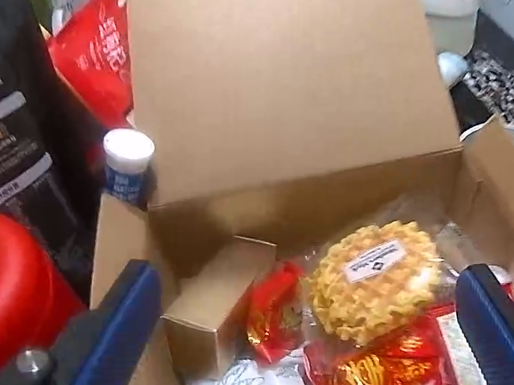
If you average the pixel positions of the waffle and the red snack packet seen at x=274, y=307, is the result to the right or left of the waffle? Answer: left
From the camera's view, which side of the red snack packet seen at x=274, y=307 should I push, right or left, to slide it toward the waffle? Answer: left
